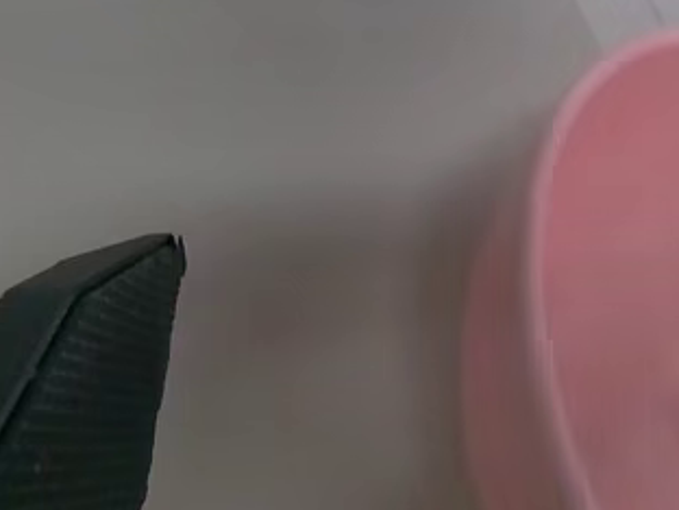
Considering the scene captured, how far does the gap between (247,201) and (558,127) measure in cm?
5.9

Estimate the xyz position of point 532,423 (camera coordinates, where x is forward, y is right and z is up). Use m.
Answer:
(0.121, 0.027, -0.024)

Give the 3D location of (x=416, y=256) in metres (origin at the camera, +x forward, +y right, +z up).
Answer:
(0.174, 0.016, 0.000)

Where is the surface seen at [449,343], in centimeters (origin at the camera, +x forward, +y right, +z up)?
(16.8, 2.2, -1.7)

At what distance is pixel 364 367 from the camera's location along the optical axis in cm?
15.6

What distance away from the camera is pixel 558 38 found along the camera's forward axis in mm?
224

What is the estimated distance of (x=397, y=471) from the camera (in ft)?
0.492

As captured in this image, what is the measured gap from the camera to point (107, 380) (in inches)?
3.22

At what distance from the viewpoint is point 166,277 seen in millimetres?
99

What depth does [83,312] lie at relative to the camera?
7.8cm

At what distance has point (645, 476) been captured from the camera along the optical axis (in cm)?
17.2

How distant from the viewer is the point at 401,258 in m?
0.172

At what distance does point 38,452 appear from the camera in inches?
2.70
